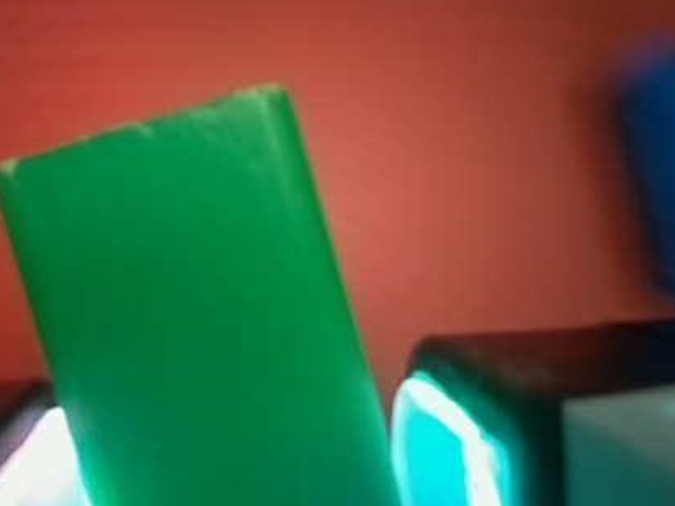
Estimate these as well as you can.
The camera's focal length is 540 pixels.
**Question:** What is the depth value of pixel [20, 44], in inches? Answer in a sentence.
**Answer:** Seen from the camera, pixel [20, 44] lies at a depth of 5.1 in.

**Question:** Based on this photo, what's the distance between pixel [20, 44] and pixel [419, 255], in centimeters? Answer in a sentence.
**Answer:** A string stretched from pixel [20, 44] to pixel [419, 255] would measure 12.2 cm.

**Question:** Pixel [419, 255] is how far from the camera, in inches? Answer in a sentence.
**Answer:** Pixel [419, 255] appears at a camera distance of 5.9 in.

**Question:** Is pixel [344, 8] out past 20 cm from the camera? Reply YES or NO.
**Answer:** NO

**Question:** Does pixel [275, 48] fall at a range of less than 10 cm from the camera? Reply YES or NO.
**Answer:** NO

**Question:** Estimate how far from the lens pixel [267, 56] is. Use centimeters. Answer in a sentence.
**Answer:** Looking through the camera, pixel [267, 56] is about 14.4 cm away.

